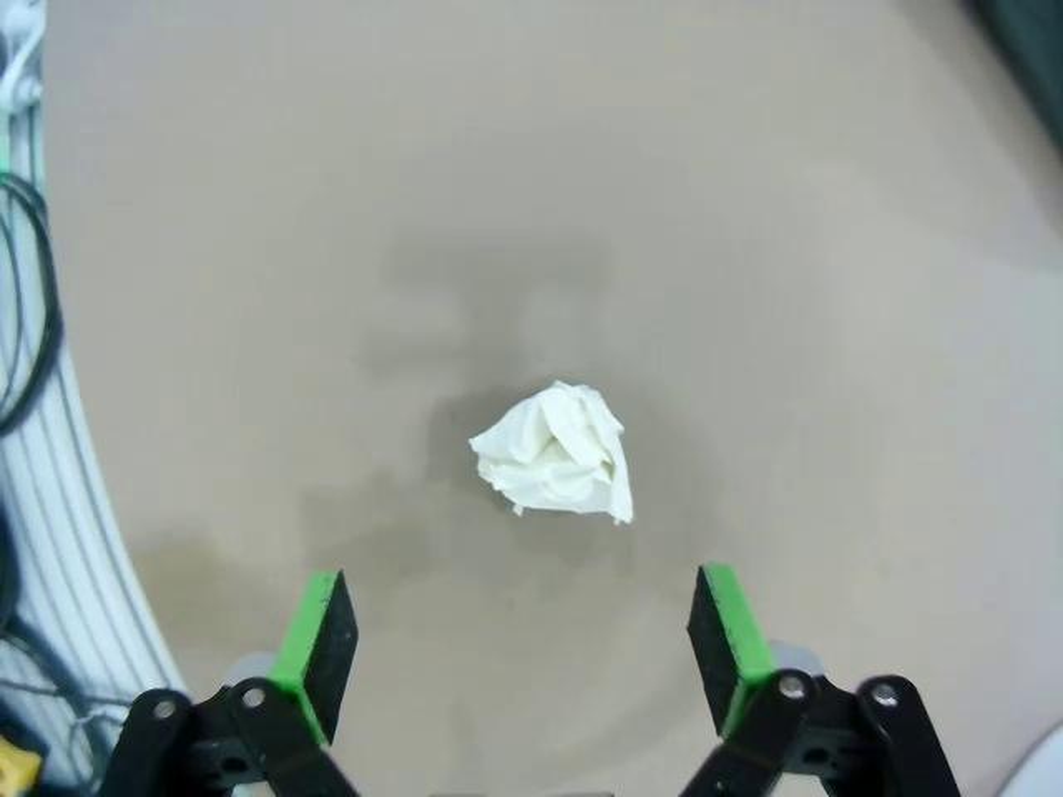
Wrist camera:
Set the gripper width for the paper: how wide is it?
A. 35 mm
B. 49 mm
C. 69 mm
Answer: B
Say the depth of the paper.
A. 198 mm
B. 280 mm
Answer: A
